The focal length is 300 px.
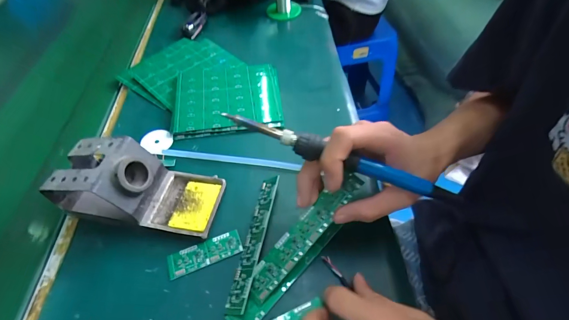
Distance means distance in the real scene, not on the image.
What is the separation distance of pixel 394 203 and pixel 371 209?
2.0 centimetres

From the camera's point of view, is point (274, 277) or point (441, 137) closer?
point (274, 277)

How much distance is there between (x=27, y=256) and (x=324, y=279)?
3.381ft

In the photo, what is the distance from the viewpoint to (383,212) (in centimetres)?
25.5

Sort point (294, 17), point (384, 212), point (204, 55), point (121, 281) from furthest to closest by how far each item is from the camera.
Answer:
point (294, 17) > point (204, 55) > point (121, 281) > point (384, 212)

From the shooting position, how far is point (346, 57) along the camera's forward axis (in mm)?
1090

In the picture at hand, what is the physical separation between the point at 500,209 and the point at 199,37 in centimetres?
53.5

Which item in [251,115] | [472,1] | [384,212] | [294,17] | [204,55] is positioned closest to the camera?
[384,212]

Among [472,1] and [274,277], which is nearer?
[274,277]

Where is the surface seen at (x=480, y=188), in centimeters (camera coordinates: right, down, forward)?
(24.2, 3.5, 36.9)

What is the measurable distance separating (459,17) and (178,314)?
1.543m

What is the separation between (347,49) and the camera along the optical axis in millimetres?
1070

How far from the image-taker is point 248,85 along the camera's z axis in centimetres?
44.3

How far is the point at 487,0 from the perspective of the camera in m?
1.313

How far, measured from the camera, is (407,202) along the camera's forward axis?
0.255 m

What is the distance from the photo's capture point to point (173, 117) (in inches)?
16.35

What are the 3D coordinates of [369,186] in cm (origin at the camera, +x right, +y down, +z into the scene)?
(7.7, 2.4, 27.1)

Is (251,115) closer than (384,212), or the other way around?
(384,212)

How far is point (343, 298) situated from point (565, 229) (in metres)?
0.249

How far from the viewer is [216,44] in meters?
0.511

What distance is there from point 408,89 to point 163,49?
4.510 feet

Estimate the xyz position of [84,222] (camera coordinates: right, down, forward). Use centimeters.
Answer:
(-22.1, 6.9, 32.9)

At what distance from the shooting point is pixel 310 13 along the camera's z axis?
60.3 cm
